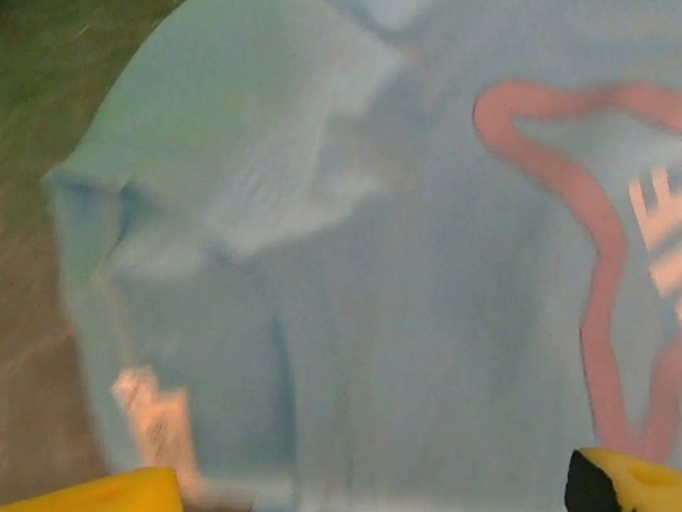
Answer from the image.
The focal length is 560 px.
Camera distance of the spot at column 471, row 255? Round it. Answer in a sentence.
Along the camera's viewing axis, the spot at column 471, row 255 is 7 inches out.
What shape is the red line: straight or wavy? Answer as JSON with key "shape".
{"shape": "wavy"}
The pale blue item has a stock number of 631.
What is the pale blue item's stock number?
Stock number 631
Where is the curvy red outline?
The curvy red outline is on the pale blue item.
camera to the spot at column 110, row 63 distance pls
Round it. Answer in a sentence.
The distance from the camera to the spot at column 110, row 63 is 8 inches.
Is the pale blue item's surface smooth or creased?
Its surface is creased, with visible folds on the left side.
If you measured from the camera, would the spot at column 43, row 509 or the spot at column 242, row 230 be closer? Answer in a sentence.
Out of the spot at column 43, row 509 and the spot at column 242, row 230, closest to the camera is the spot at column 43, row 509.
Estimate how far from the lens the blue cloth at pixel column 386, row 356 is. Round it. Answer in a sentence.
Looking through the camera, the blue cloth at pixel column 386, row 356 is about 7 inches away.
